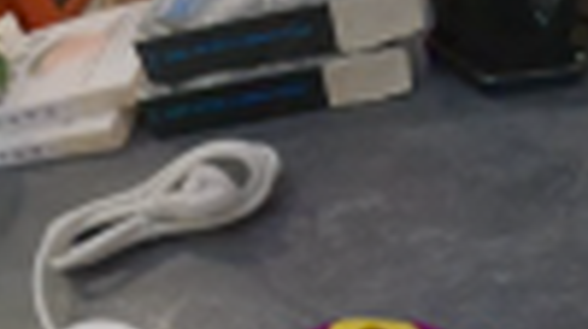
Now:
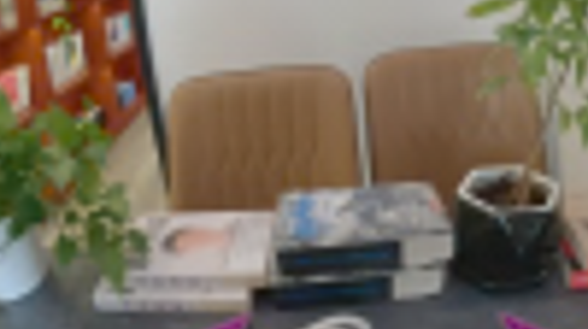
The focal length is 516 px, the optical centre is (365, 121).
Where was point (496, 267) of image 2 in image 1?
[501, 48]
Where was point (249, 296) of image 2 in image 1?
[121, 122]
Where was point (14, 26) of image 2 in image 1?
out of view
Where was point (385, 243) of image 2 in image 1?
[303, 11]
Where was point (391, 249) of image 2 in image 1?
[314, 21]
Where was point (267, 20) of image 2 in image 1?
out of view
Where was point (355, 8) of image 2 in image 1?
out of view
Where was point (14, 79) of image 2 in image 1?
out of view
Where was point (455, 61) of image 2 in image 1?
out of view
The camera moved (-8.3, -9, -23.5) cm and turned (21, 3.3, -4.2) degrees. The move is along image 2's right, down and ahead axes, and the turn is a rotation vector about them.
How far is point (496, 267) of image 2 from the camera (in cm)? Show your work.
In image 1: (501, 48)
Lens distortion: too large to triangulate
Depth by eye ≈ 57.2 cm
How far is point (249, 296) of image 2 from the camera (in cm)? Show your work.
In image 1: (121, 122)
Lens distortion: too large to triangulate
Depth by eye ≈ 58.0 cm
